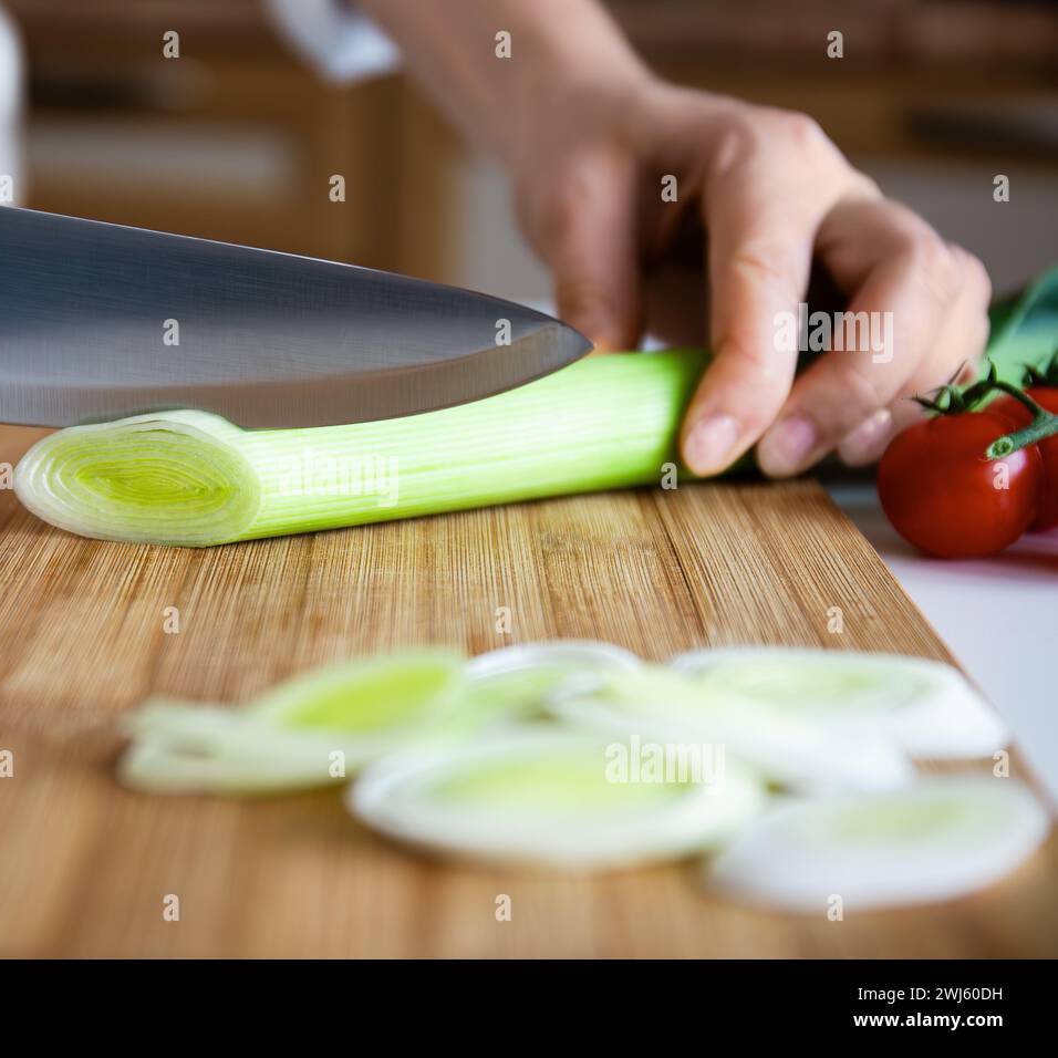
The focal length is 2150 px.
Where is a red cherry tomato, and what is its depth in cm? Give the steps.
Pixel: (957, 487)
Edges: (879, 469), (1037, 502)
Apparent size = √((1037 - 879)² + (502 - 469)²) = 161 px
Physical size ≈ 3.6 cm
Distance from the camera = focal length · physical size / apparent size = 2150 · 3.6 / 161 = 48.1 cm
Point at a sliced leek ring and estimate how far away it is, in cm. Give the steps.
Pixel: (546, 804)
Edges: (351, 792), (754, 815)
Apparent size = √((754 - 351)² + (815 - 792)²) = 404 px
Physical size ≈ 6.8 cm
Distance from the camera = focal length · physical size / apparent size = 2150 · 6.8 / 404 = 36.2 cm
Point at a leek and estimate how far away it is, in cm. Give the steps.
Pixel: (361, 459)
Edges: (21, 499), (677, 419)
Apparent size = √((677 - 21)² + (499 - 419)²) = 661 px
Physical size ≈ 15.0 cm
Distance from the camera = focal length · physical size / apparent size = 2150 · 15.0 / 661 = 48.8 cm
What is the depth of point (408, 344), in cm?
47.7
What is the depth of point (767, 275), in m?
0.526
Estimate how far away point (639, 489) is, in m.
0.528
